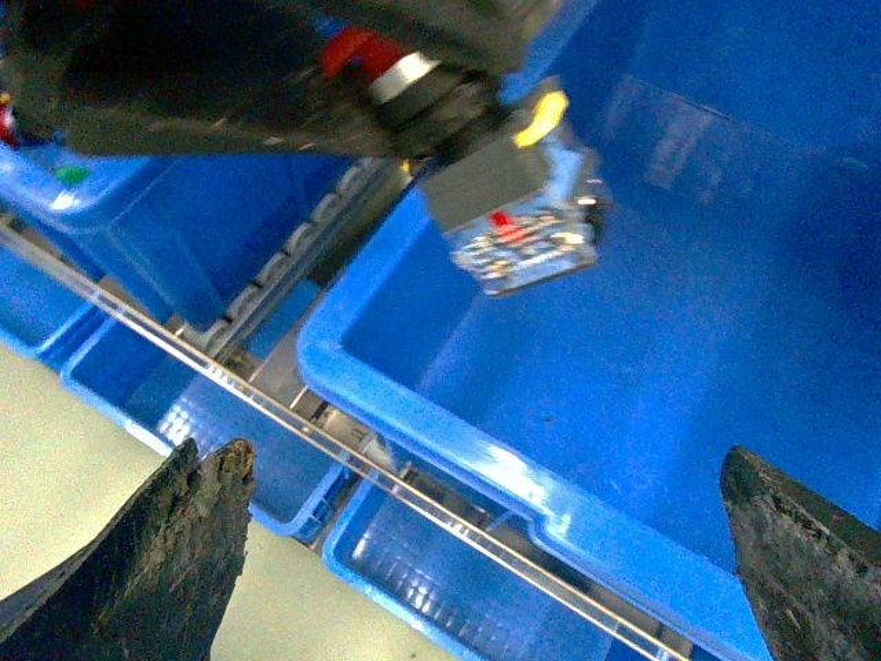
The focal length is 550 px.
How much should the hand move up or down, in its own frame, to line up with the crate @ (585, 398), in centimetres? Down by 15.6 centimetres.
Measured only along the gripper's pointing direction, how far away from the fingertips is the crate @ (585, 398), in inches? About 9.1 inches.
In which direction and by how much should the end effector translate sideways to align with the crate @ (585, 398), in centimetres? Right by 9.1 centimetres.
